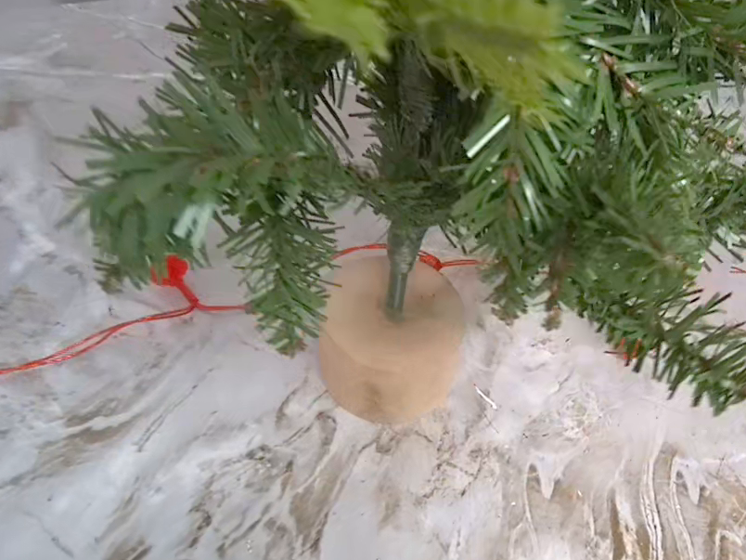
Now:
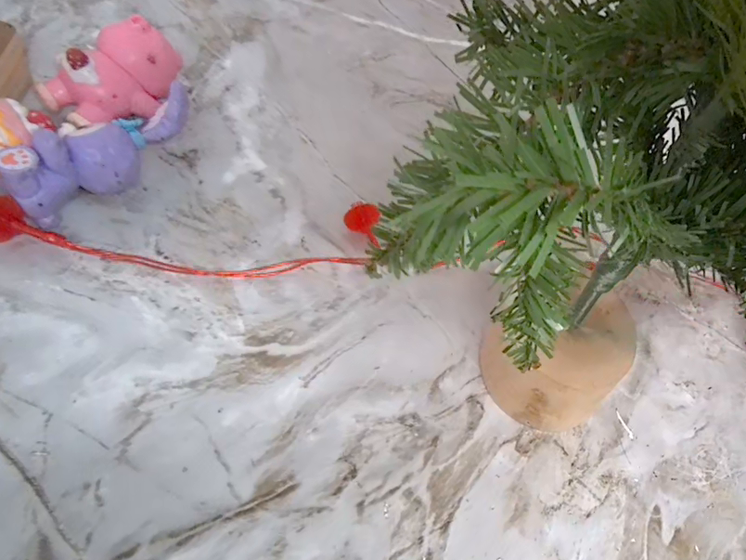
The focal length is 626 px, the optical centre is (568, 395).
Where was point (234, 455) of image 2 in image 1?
[74, 538]
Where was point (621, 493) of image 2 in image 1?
[493, 463]
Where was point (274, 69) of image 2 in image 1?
[46, 147]
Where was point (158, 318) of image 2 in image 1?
out of view
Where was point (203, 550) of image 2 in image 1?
out of view
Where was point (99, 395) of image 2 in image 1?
out of view
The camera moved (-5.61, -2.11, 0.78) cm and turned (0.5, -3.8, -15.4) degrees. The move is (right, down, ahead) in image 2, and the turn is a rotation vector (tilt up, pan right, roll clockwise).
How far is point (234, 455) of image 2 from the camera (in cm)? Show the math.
In image 1: (74, 538)
Lens distortion: small, but non-square pixels can throw off triangulation
Estimated depth ~ 27.6 cm
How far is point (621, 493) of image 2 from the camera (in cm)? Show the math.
In image 1: (493, 463)
Lens distortion: small
Corrected for the turn = (493, 463) rotated by (-0.5, 3.8, 15.4) degrees = (518, 451)
Shift in x = 518 - 621 = -103 px
Pixels from centre = 518 - 568 = -50 px
Depth = (focal length * move right - pixels from centre * move ahead) / shift = (626 * (-5.61) - (-50) * 0.78) / (-103) = (-3511.86 - (-39)) / (-103) = -3472.86 / (-103) = 33.7 cm
